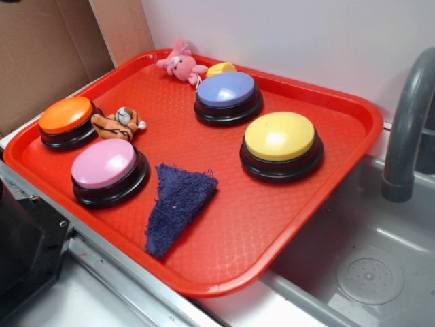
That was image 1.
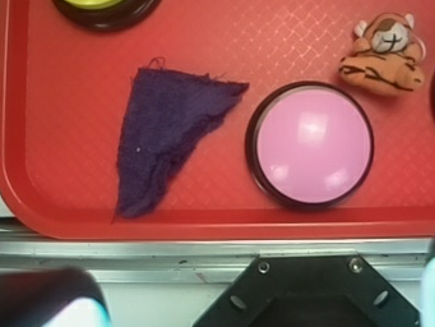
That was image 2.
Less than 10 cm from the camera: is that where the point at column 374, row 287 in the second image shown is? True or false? False.
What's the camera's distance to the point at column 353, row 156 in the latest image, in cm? From where the picture was taken, the point at column 353, row 156 in the latest image is about 25.1 cm away.
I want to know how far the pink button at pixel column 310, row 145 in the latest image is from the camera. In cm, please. The camera sees the pink button at pixel column 310, row 145 in the latest image at a depth of 25.4 cm.
